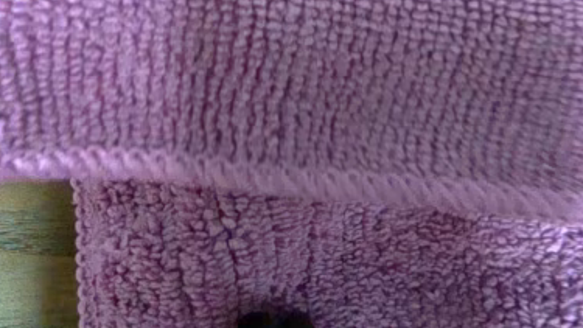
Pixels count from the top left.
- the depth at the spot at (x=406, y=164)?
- 8.1 cm
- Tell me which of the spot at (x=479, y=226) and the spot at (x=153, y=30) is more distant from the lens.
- the spot at (x=479, y=226)
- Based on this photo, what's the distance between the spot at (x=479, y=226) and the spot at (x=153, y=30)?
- 6.8 cm
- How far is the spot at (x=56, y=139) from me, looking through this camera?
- 7.2 cm
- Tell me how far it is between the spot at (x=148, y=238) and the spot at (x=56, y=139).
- 2.1 cm
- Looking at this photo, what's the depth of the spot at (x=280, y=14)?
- 7.2 cm
